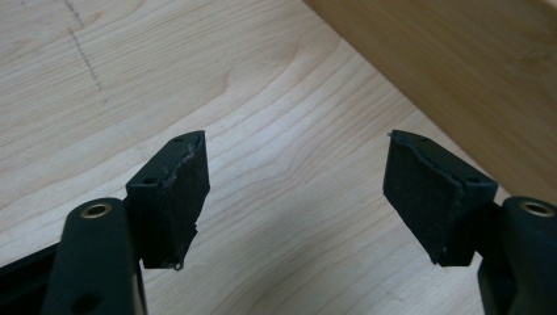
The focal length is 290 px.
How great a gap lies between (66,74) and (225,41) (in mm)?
98

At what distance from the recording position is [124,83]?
169 mm

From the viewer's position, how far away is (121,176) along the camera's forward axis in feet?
0.47

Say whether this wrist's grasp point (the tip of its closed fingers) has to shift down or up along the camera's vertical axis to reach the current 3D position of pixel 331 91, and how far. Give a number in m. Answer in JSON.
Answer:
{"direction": "up", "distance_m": 0.041}

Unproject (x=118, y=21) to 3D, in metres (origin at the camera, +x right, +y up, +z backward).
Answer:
(-0.109, 0.093, -0.193)

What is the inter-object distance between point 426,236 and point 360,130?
0.272 ft

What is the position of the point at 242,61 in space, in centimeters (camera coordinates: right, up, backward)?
(-2.3, 6.1, -17.8)

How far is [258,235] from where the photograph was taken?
13.1 cm

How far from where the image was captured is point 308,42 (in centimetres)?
18.6

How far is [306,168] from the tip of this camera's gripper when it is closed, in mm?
35

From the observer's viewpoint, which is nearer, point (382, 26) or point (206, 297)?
point (206, 297)

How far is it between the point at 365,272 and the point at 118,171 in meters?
0.13

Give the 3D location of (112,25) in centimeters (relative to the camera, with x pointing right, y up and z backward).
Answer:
(-11.3, 9.0, -19.1)

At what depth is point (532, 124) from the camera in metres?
0.12

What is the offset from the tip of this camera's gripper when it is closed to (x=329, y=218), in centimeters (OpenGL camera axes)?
(1.4, -2.7, -2.3)

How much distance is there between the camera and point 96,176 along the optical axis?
0.14 metres

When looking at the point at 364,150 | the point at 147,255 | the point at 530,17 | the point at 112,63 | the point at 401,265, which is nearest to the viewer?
the point at 147,255

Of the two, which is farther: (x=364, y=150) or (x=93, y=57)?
(x=93, y=57)

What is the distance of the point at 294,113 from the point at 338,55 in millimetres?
53

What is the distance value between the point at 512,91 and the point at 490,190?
74 millimetres

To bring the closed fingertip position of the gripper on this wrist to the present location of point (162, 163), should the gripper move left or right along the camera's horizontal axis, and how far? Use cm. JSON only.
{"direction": "left", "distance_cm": 4.2}

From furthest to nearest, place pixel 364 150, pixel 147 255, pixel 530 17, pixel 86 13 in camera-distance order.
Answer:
pixel 86 13 → pixel 364 150 → pixel 530 17 → pixel 147 255

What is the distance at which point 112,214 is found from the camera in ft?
0.22

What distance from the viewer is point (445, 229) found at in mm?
74

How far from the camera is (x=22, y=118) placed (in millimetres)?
157

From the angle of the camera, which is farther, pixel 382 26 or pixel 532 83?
pixel 382 26

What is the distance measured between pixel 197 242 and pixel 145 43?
13.4 cm
